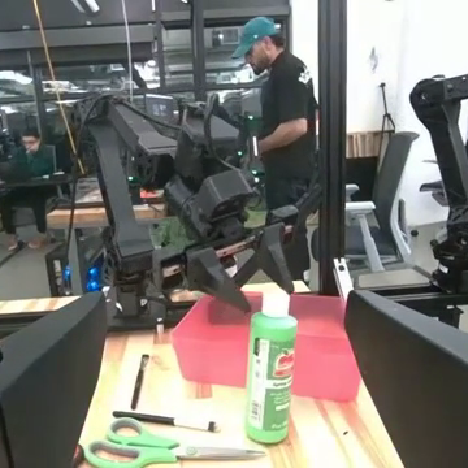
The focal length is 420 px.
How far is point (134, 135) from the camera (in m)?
0.592
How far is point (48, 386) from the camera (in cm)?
7.2
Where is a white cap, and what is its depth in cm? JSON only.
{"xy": [274, 298], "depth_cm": 44.5}
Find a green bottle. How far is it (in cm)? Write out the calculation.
Position in the image: (265, 411)
Opposite edges: (264, 443), (276, 292)
Size in the image = sqrt((276 - 264)**2 + (443 - 292)**2) = 151 px
True size ~ 16.7 cm
Distance from the camera = focal length * true size / size in the image = 420 * 16.7 / 151 = 46.5 cm
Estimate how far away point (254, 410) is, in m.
0.454
